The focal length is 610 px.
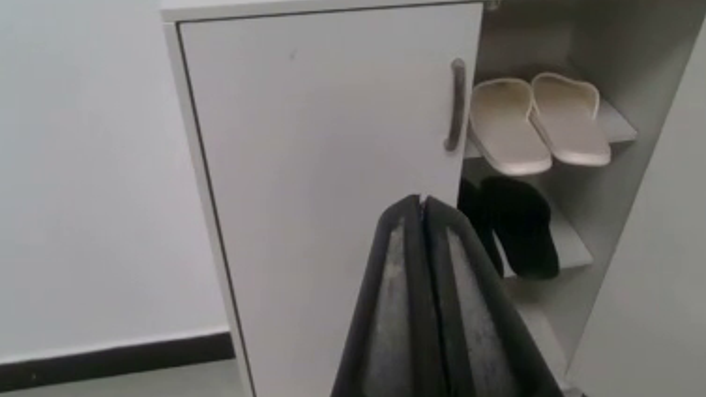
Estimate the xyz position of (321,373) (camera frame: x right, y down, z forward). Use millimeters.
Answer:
(-41, 229, 787)

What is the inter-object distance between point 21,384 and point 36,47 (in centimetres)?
65.3

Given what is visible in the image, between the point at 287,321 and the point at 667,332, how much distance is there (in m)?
0.486

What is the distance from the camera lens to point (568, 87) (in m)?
0.730

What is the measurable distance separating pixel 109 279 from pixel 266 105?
60.6 cm

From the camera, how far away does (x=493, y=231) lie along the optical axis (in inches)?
35.35

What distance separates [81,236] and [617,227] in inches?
30.29

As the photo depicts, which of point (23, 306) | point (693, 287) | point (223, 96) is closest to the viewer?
point (223, 96)

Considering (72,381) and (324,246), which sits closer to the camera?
(324,246)

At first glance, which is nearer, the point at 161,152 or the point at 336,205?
the point at 336,205

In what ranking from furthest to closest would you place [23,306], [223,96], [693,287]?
1. [23,306]
2. [693,287]
3. [223,96]

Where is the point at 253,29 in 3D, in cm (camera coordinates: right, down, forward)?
(-7.7, -13.1, 48.7)

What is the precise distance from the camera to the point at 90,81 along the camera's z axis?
78.9 centimetres

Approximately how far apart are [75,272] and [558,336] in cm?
78.4

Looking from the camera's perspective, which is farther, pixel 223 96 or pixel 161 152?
pixel 161 152

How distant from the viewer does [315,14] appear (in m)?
0.492

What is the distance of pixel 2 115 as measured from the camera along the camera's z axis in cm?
79.7

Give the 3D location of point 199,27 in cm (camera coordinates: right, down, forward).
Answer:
(-11.6, -12.9, 47.7)

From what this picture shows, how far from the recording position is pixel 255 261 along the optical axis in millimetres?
636

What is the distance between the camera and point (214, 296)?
3.481ft

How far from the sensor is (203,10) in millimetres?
468

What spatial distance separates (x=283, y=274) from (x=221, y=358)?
56.0 centimetres

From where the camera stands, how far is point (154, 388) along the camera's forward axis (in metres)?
1.108
